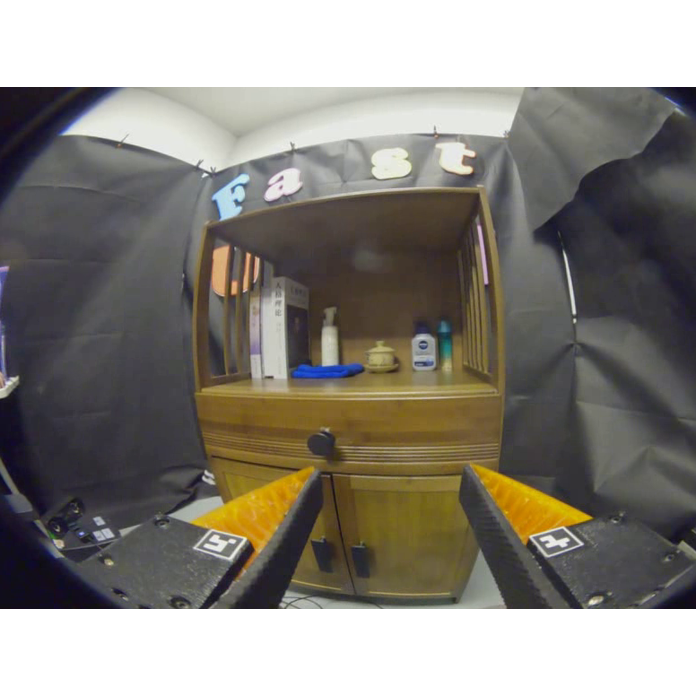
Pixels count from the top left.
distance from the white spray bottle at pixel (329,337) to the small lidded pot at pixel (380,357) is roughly 15.4 centimeters
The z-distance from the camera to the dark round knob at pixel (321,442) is 40.3 centimeters.
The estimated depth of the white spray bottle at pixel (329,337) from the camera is 76.7 centimeters.
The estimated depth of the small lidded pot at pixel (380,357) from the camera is 70.5 centimeters.
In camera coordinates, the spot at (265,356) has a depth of 68.5 centimeters.
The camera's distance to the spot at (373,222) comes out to 54.9 centimeters.
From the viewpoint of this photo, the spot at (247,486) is 48.4 centimeters away.
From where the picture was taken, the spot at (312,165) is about 117.4 centimeters away.
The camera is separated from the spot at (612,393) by 57.5 centimeters.
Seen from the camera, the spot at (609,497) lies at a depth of 41.8 centimeters.
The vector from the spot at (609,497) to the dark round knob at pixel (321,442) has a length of 79.5 centimeters.
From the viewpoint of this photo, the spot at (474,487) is 11.2 centimeters away.
